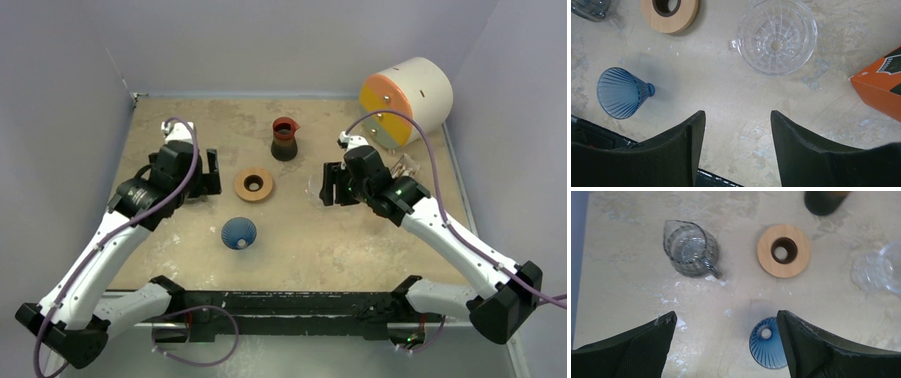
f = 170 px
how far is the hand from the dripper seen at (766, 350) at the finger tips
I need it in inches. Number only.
9.1
